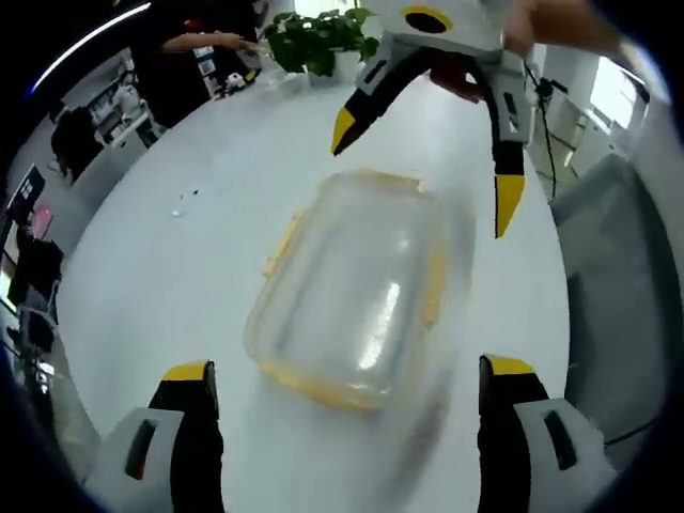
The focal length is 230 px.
- Which one is more in the foreground, pixel (461, 340) or the round white table near (160, 279)?
- pixel (461, 340)
- What's the depth of pixel (217, 248) in this frame? Roughly is fine.
- 26 centimetres
- What's the distance to pixel (192, 135) from the camera position? Roughly is fine.
- 48 centimetres
- Can you tell how far pixel (248, 375) is from the camera? Roughly is fine.
- 18 centimetres
